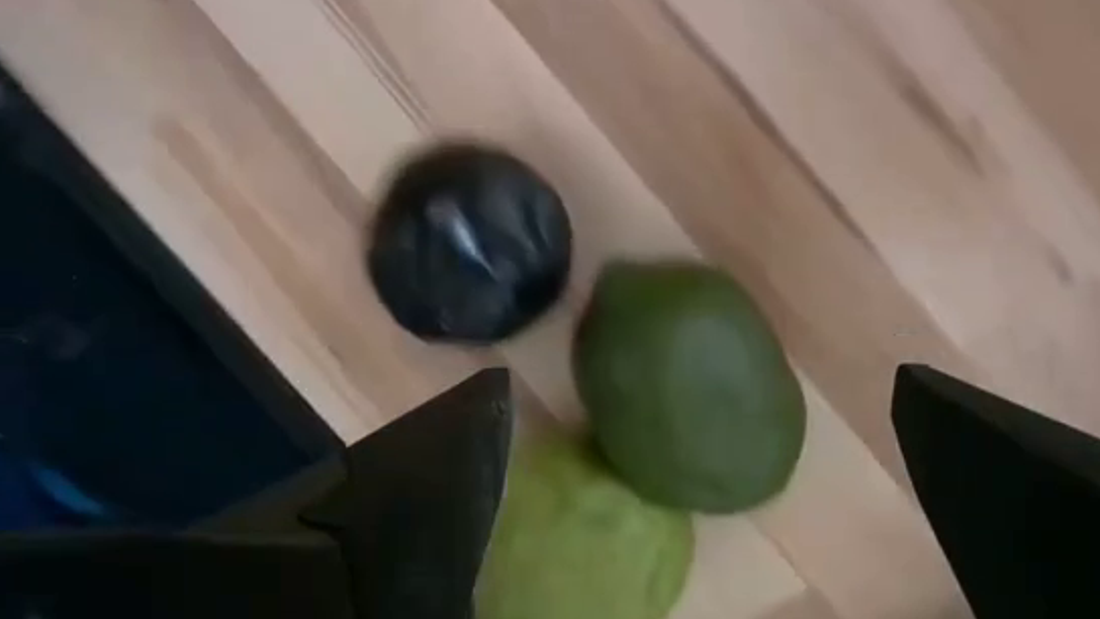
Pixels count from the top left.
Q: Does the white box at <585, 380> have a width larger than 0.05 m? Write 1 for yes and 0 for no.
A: Not in view
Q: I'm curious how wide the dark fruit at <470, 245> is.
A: 0.061 m
